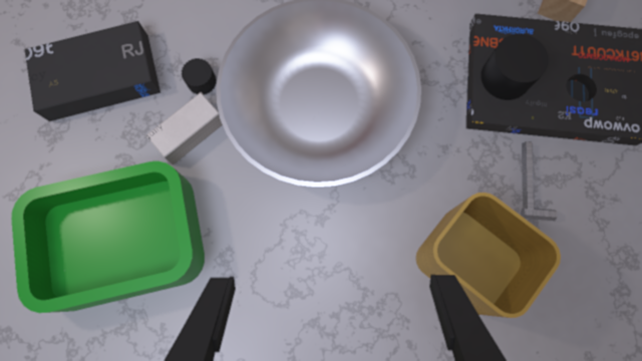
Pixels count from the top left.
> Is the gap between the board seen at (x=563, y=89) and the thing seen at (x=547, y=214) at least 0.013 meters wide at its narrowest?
Nope
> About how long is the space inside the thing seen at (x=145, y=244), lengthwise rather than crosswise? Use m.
Approx. 0.101 meters
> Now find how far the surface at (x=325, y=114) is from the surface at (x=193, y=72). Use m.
Approx. 0.109 meters
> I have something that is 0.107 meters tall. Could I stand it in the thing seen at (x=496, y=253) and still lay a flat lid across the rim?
Nope
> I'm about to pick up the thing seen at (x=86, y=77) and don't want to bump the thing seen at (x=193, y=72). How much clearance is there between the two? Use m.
Approx. 0.022 meters
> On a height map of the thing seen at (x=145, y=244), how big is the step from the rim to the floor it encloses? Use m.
Approx. 0.027 meters
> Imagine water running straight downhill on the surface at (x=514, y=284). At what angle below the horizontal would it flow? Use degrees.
Approx. 89 degrees
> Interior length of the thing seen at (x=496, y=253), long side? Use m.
Approx. 0.063 meters
